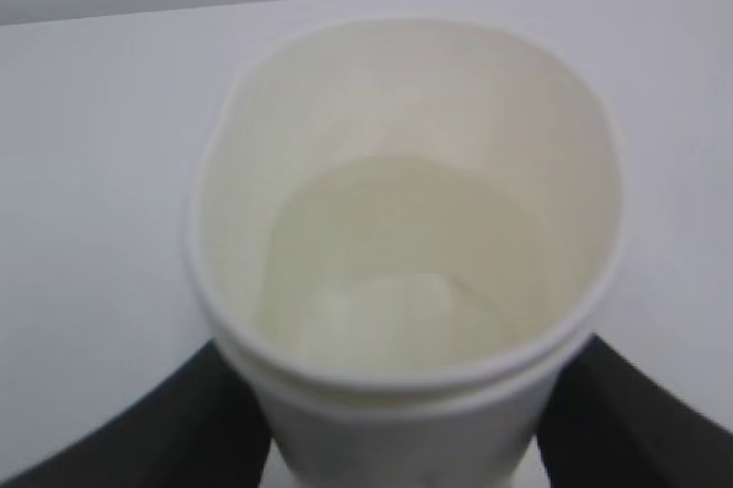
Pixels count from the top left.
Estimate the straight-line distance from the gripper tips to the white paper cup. Approximately 5.5 cm
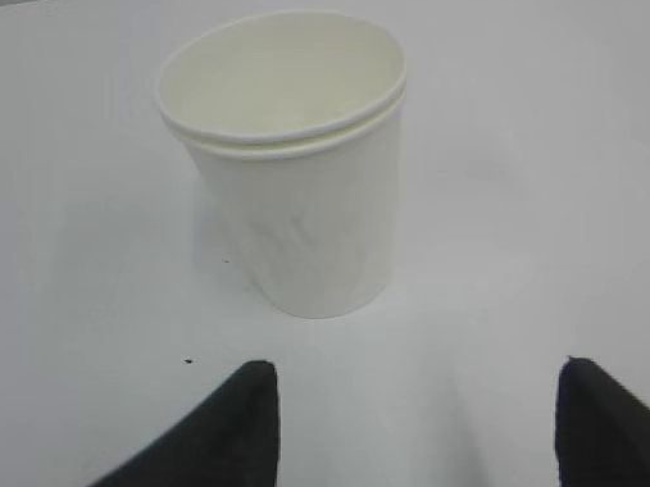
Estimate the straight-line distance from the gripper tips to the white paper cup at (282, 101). Approximately 14.0 cm
